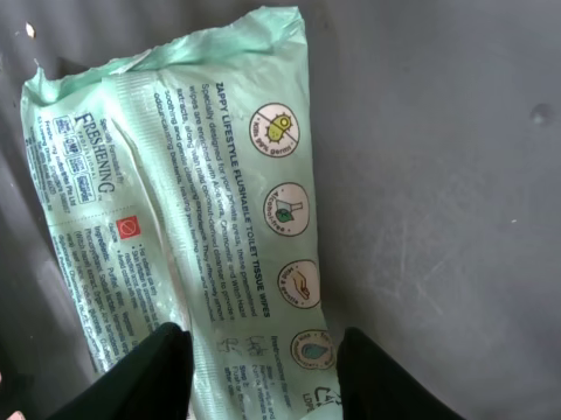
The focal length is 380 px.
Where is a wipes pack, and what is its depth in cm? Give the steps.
Position in the image: (192, 200)
Edges: (52, 237), (316, 212)
Size in the image = sqrt((316 - 52)^2 + (237 - 212)^2) = 265 px
True size: about 7.0 cm
Depth = focal length * true size / size in the image = 380 * 7.0 / 265 = 10.0 cm
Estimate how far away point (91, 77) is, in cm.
9.5
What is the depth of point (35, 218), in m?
0.125
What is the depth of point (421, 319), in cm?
12.5
